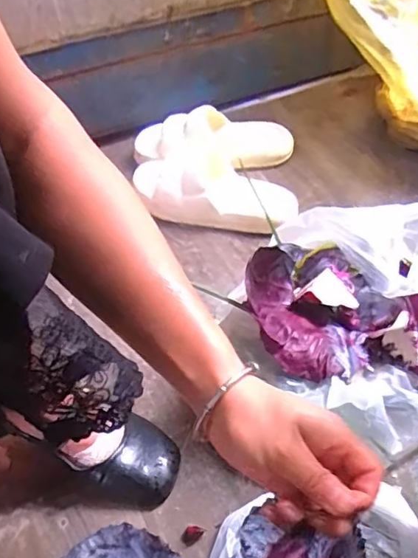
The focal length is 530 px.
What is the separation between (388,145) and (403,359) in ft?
1.595

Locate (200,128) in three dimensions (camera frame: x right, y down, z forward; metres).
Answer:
(-0.006, -0.215, 0.876)

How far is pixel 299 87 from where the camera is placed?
1000mm

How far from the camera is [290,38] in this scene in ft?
3.113

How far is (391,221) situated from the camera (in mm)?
556

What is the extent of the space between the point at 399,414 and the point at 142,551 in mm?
286

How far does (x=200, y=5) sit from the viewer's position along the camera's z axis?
2.819 feet

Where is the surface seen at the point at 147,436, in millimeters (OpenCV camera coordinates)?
(-63, 167, 542)

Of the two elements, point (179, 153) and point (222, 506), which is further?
point (179, 153)

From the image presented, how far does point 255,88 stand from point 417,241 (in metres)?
0.450

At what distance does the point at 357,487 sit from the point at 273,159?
661 mm

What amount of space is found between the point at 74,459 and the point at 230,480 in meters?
0.157

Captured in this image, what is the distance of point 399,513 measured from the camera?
0.453 meters

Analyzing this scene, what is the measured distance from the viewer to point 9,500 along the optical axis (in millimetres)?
543

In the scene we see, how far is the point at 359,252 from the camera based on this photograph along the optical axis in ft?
1.844

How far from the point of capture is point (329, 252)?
61.9 cm

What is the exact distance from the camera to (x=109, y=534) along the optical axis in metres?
0.480

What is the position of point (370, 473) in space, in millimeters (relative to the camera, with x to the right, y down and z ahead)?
(96, 116, 291)

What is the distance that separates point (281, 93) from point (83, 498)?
2.465 feet
